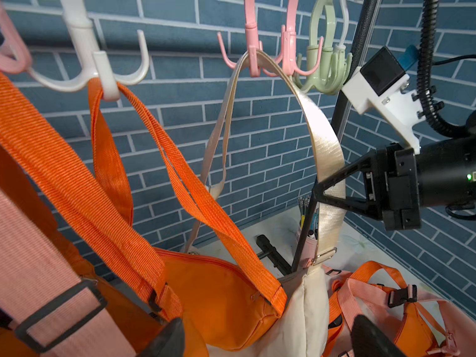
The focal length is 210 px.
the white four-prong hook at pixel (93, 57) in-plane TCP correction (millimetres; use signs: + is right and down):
-127, -106
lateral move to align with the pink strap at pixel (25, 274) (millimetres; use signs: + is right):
-169
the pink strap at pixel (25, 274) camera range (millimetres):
144
